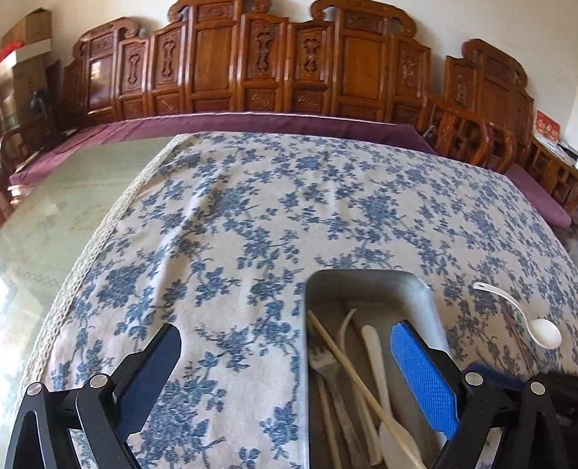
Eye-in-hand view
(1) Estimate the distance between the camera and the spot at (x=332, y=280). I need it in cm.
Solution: The camera is 24.1 centimetres from the spot at (x=332, y=280).
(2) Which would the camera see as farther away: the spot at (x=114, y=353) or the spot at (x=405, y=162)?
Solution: I think the spot at (x=405, y=162).
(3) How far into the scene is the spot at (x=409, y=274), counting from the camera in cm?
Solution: Close to 23.5 centimetres.
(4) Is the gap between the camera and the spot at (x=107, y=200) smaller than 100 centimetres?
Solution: Yes
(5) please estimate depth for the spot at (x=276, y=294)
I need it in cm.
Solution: That's 27.6 centimetres.
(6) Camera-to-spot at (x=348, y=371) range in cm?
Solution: Roughly 20.1 centimetres.
